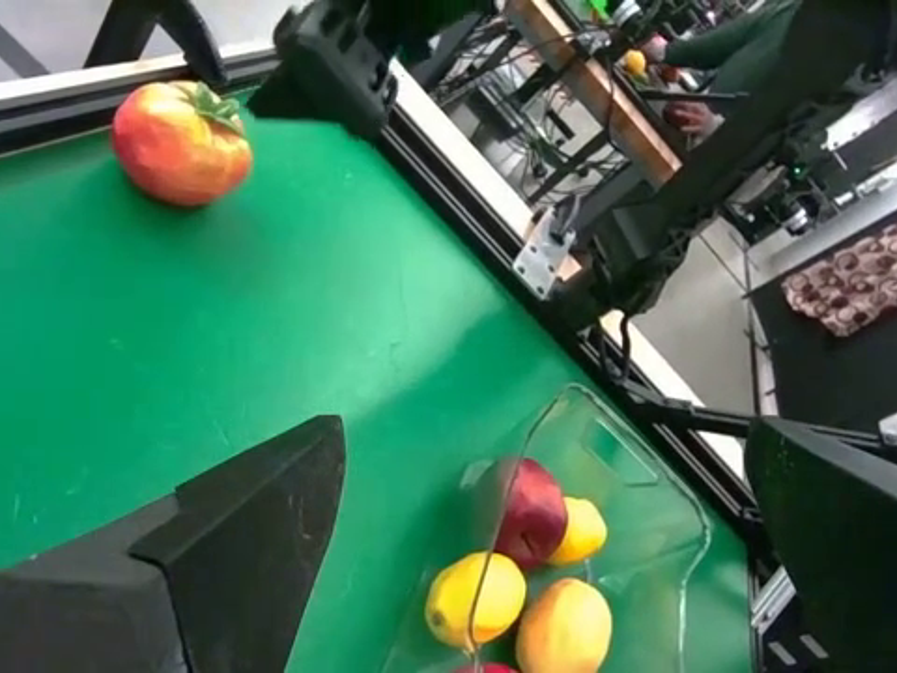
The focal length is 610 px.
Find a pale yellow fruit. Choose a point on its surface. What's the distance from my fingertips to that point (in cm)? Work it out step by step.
Where the fingertips would meet: at (553, 447), depth ≈ 11.0 cm
Pale yellow fruit: at (458, 586), depth ≈ 36.0 cm
Forward = object depth - fingertip depth = 36.0 - 11.0 = 25.0 cm
Right of the fingertips ≈ -3.3 cm
Down from the fingertips ≈ 12.6 cm
Straight-line distance = √(forward² + right² + down²) = √(25.0² + (-3.3)² + 12.6²) = 28.2 cm
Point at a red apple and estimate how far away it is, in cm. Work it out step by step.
Pixel: (533, 511)
Opposite edges: (518, 458), (536, 565)
Span in pixels = √((536 - 518)² + (565 - 458)²) = 109 px
Real span ≈ 7.2 cm
Depth = focal length × real span / span in pixels = 610 × 7.2 / 109 = 40.3 cm
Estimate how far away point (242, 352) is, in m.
0.386
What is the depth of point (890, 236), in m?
4.005
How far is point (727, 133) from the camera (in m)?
0.492
